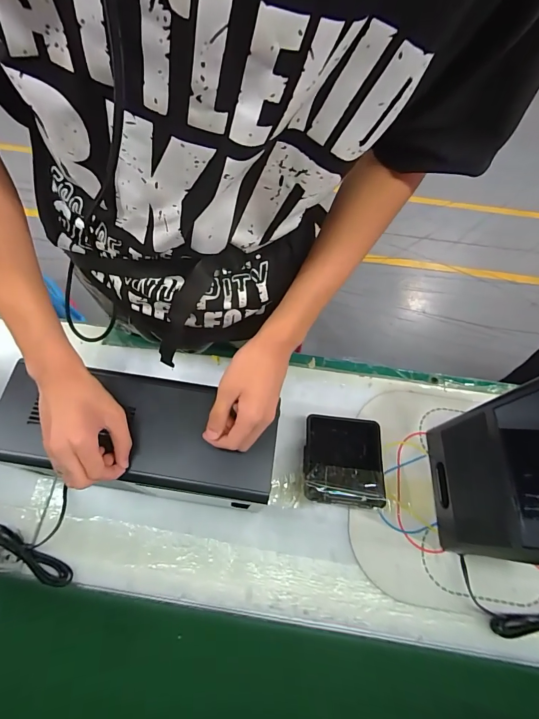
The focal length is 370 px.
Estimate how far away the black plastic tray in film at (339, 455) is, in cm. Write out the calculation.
Edges: (344, 417), (344, 505)
Physical span: about 14.3 cm
Span in the image = 505 - 417 = 88 px
Depth = focal length * physical span / span in the image = 370 * 14.3 / 88 = 60.1 cm
